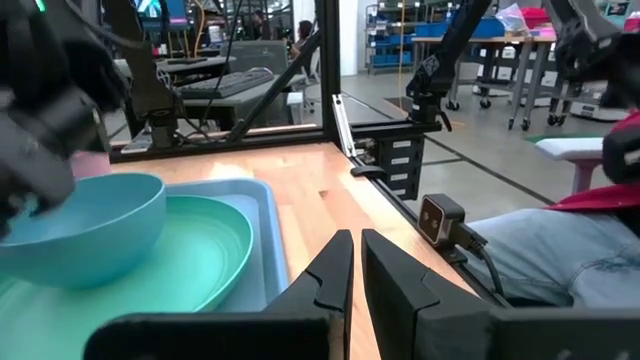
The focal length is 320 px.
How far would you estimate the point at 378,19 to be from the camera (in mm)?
5220

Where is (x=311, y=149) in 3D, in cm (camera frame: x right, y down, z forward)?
(-2.4, -7.5, 71.6)

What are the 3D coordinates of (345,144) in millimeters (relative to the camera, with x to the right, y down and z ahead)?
(48, -82, 685)

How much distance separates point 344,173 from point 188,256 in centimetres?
31.4

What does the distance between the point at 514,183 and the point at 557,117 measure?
1893 mm

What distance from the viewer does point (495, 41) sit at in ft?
11.410

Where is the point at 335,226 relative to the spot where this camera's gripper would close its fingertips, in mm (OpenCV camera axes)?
(7, 37, 313)

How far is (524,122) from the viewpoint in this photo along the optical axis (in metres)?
3.511

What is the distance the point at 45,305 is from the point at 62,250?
3.66 inches

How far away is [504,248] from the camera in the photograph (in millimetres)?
684

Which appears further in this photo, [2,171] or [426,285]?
[2,171]

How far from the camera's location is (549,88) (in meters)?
3.581

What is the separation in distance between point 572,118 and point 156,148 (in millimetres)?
4692

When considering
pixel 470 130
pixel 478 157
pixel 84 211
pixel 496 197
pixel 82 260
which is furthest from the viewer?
pixel 470 130

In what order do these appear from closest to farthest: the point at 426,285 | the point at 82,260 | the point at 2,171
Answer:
the point at 426,285 < the point at 2,171 < the point at 82,260

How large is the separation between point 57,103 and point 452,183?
243.0 cm

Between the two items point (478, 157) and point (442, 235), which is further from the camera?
point (478, 157)

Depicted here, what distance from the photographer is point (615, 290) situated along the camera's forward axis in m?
0.579

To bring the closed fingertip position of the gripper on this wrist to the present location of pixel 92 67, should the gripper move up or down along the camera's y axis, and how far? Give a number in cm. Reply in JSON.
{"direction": "up", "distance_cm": 12.0}

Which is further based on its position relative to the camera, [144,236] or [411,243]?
[411,243]

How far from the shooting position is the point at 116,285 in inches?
12.32

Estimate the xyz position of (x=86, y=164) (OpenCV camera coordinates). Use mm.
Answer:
(-275, -22, 374)

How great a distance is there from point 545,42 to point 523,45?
198 millimetres

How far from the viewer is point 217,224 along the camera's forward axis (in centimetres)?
39.1

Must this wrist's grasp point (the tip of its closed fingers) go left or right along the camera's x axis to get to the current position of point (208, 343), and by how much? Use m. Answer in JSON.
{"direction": "left", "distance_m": 0.023}

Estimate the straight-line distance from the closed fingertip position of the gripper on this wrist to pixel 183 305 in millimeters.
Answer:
243

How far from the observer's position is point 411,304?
6.1 cm
